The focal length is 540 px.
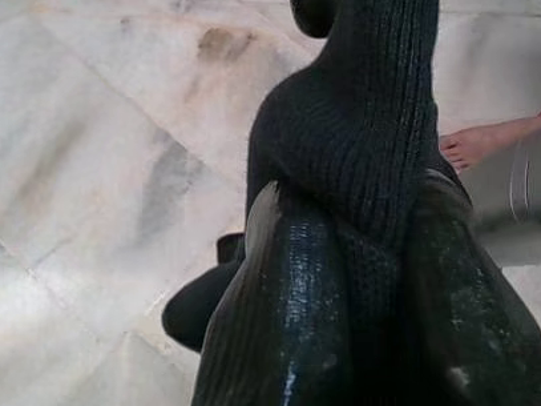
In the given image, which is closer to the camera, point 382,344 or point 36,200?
point 382,344

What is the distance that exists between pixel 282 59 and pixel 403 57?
3.289 feet

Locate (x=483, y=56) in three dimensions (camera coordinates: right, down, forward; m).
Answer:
(0.431, -0.296, 1.038)

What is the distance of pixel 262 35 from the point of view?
1062 mm

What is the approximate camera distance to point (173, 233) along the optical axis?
900 millimetres

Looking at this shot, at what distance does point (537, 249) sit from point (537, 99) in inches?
30.35

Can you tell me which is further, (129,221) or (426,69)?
(129,221)

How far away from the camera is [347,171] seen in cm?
7.0

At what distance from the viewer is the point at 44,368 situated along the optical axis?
0.829 meters

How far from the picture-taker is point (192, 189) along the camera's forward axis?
36.59 inches

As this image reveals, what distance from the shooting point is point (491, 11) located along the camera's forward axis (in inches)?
42.63

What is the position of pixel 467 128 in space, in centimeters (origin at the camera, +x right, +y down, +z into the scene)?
(36.9, -13.9, 97.4)

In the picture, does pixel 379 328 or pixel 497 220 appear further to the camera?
pixel 497 220

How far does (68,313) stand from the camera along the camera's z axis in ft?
2.811

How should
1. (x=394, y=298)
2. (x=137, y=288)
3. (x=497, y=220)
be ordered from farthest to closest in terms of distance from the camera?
(x=137, y=288), (x=497, y=220), (x=394, y=298)

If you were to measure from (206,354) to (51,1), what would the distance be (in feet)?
3.916

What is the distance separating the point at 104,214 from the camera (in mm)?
914

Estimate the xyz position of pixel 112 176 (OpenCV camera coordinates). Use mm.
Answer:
(-270, -47, 940)

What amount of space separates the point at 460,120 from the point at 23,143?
0.793 meters

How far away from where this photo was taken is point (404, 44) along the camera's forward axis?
71 millimetres

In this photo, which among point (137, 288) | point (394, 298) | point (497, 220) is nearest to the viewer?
point (394, 298)

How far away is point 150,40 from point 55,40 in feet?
0.599

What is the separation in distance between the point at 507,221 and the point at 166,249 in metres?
0.636
